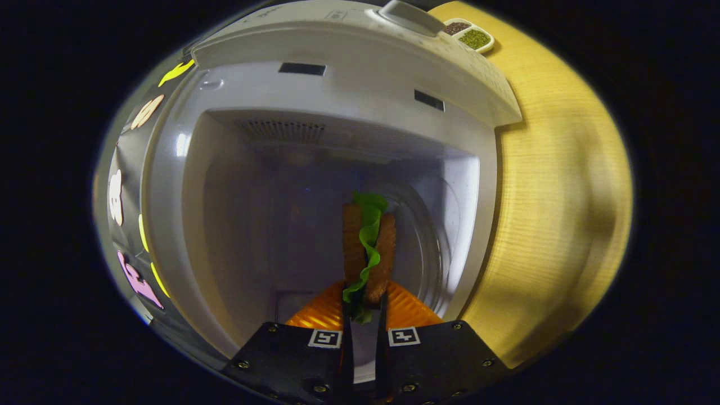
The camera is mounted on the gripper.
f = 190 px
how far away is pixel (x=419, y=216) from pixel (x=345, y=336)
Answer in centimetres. I'd say 13.8cm.
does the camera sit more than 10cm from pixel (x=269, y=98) No
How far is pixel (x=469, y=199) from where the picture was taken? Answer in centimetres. Pixel (x=469, y=199) sits about 12.2cm away.
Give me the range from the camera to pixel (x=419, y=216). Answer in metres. Somewhere near 0.170m.
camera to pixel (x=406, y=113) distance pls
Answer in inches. Estimated at 3.3in.
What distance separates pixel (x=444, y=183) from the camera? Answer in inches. 5.6in from the camera.
